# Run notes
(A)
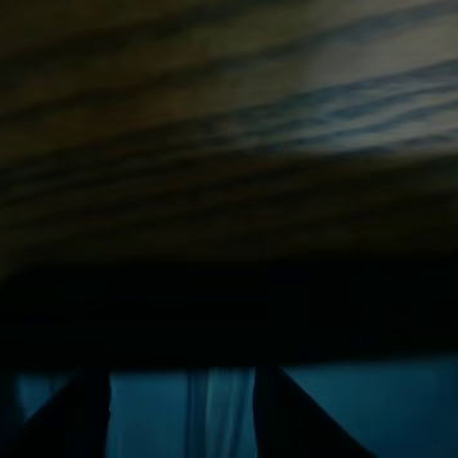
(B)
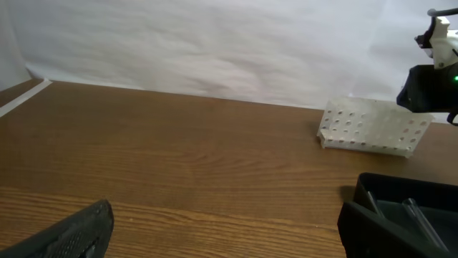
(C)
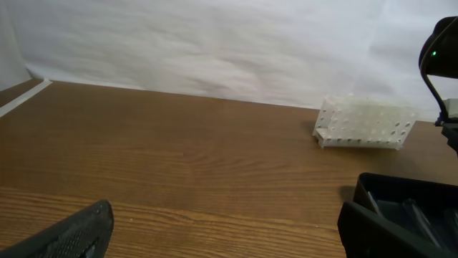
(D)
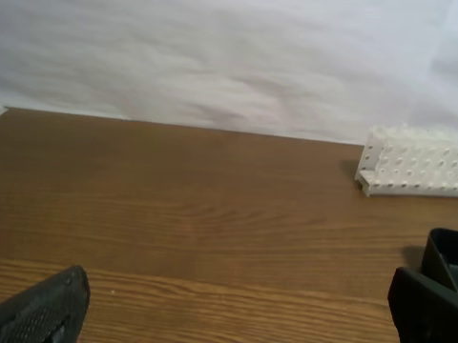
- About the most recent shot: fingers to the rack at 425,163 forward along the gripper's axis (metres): 0.338
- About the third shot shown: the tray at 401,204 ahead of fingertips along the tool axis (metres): 0.194
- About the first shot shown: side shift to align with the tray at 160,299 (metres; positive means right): -0.005
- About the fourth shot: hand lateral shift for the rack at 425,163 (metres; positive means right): +0.261
